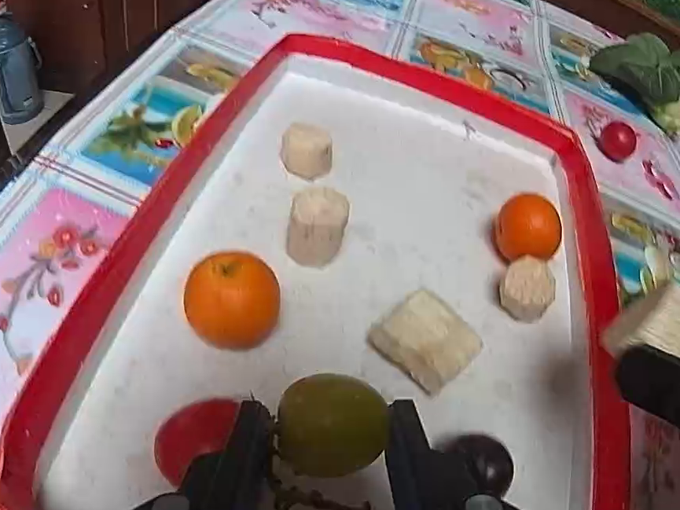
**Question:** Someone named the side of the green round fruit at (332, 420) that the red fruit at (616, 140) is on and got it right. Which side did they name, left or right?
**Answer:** Right

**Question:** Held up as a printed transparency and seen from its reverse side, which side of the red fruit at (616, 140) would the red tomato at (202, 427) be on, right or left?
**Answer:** Right

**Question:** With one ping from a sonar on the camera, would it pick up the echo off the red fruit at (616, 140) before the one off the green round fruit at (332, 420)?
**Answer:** No

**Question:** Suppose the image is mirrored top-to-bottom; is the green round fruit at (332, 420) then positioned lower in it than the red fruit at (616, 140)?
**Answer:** No

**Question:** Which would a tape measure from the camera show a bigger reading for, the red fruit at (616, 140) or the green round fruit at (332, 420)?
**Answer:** The red fruit

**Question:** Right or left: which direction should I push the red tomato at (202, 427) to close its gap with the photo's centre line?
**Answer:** Right

